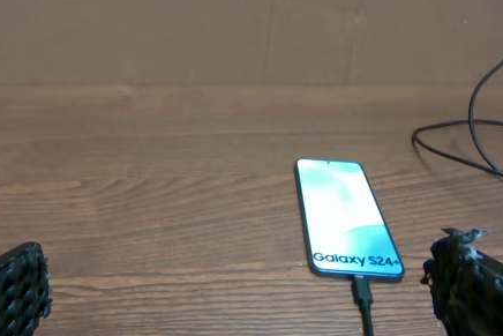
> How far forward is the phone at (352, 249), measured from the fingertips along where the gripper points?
approximately 16.9 cm
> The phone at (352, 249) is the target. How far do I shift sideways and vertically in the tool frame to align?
10.4 cm right / 15.8 cm down
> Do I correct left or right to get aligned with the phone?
right
